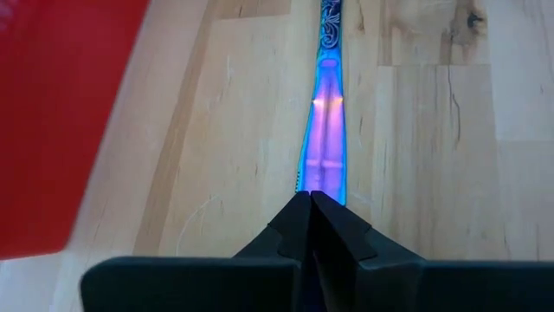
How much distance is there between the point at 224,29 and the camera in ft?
0.472

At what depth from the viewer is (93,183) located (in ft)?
0.434

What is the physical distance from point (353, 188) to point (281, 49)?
72mm

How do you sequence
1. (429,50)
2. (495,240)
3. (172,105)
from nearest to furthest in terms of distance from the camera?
1. (495,240)
2. (429,50)
3. (172,105)

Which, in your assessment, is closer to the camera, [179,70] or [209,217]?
[209,217]

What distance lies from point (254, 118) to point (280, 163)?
0.024 metres

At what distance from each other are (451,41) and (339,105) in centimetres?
5.4

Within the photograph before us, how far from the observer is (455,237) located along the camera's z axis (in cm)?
9.4

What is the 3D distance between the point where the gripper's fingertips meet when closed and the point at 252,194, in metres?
0.022

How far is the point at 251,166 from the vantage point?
0.117 meters

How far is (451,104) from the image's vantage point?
0.107 metres

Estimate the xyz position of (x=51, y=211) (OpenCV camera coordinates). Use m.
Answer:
(-0.096, 0.022, 0.116)

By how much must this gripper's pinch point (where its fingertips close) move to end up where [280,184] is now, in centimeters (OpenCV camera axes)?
(-1.0, -0.9, 0.2)

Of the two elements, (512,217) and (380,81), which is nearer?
(512,217)

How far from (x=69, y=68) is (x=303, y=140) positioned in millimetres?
104

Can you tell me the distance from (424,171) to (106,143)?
143mm

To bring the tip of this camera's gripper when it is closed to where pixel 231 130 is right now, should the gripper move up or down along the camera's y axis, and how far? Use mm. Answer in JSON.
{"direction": "up", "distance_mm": 32}

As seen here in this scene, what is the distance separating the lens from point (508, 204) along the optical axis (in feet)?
0.307

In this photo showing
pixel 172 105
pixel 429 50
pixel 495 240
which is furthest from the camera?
pixel 172 105

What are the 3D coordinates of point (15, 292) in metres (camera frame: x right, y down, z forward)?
(-0.121, 0.061, 0.128)

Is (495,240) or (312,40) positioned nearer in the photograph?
(495,240)

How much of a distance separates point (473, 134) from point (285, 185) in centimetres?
7.2

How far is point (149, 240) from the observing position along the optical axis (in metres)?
0.120

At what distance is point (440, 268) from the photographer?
35 mm

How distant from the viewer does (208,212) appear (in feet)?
0.380

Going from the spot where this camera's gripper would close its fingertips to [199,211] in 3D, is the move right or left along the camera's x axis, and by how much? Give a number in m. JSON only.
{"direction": "left", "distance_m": 0.044}

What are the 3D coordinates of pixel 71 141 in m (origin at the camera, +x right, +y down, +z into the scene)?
(-0.092, -0.008, 0.122)
